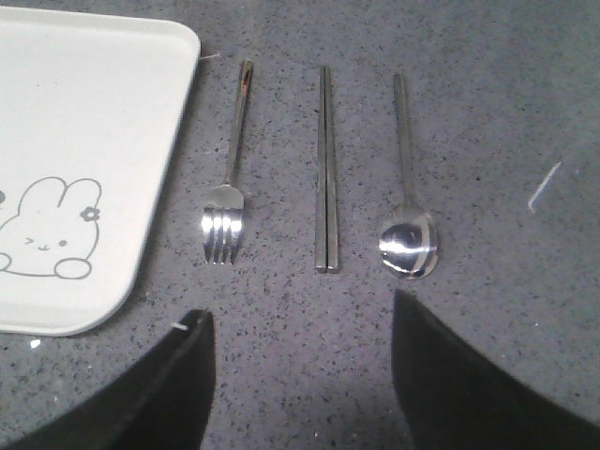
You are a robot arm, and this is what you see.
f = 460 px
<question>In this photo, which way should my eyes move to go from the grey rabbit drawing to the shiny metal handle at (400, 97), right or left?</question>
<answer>Right</answer>
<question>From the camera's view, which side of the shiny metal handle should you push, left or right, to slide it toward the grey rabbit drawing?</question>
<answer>Right</answer>
